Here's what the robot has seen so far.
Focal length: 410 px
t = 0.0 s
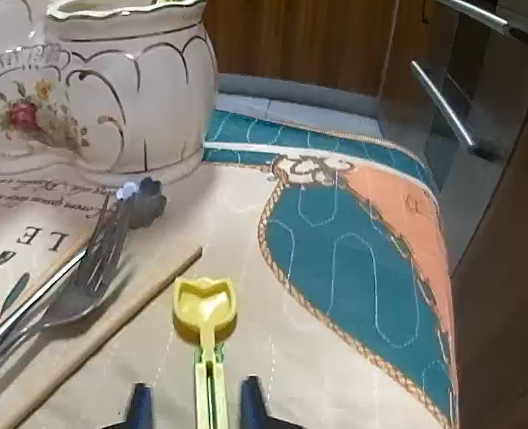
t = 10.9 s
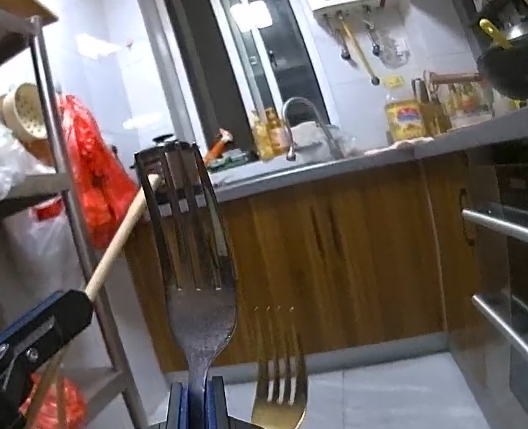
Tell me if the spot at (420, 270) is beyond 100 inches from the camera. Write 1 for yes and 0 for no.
0

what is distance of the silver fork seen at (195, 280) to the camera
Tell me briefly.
4.9 inches.

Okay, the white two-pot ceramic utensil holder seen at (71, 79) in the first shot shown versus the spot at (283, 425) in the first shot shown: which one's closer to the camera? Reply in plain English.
The spot at (283, 425) in the first shot shown, I think.

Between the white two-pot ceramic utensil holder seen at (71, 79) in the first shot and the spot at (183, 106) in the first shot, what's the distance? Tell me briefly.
Looks like 2.1 inches.

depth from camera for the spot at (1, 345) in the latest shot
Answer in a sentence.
I'd estimate 4.9 inches.

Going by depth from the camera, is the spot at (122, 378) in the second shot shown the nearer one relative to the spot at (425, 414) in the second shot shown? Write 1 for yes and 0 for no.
1

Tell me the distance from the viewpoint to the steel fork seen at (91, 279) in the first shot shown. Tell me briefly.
6.0 inches from the camera.

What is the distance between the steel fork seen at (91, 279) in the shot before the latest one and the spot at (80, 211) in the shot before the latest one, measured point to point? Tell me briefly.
Looks like 2.2 inches.

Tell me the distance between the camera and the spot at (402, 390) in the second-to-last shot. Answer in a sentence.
I'd say 5.2 inches.

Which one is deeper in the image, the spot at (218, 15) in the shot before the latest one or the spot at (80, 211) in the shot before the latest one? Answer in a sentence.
The spot at (218, 15) in the shot before the latest one is the farther one.

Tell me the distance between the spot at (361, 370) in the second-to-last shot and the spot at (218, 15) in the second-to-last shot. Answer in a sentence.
It comes to 61.4 inches.

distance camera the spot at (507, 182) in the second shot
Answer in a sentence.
I'd say 27.2 inches.

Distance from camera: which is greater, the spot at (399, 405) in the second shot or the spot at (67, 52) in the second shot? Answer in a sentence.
The spot at (67, 52) in the second shot lies farther out.

